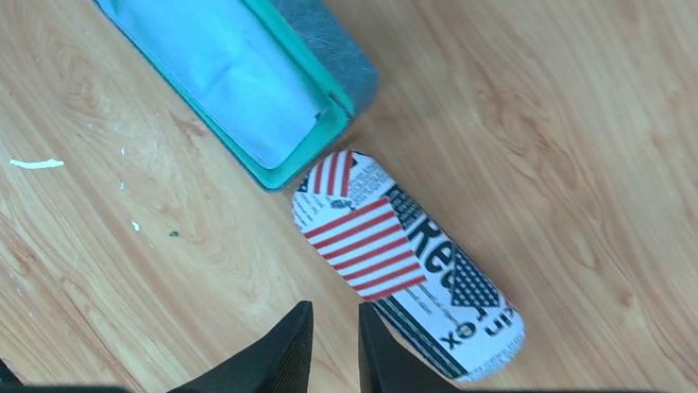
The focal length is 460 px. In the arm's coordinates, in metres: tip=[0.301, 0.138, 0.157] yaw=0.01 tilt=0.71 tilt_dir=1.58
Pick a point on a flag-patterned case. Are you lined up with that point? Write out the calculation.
Flag-patterned case: at (405, 266)
Spot straight below the gripper: (340, 255)
Error right in the image ~ 0.036 m
Error up in the image ~ -0.004 m
Image right, in the arm's axes = (cos(yaw), sin(yaw)) = (cos(0.01), sin(0.01)) = (1.000, 0.010)
Image up, in the arm's axes = (-sin(yaw), cos(yaw)) = (-0.010, 1.000)
Move = error right * image right + error up * image up = 0.036 * (1.000, 0.010) + (-0.004) * (-0.010, 1.000) = (0.036, -0.004) m
Goal = tip + move = (0.301, 0.138) + (0.036, -0.004) = (0.337, 0.134) m
Distance to move = sqrt(0.036**2 + (-0.004)**2) = 0.036 m
Lined up (within 0.02 m)? 0.036 >= 0.02, so no
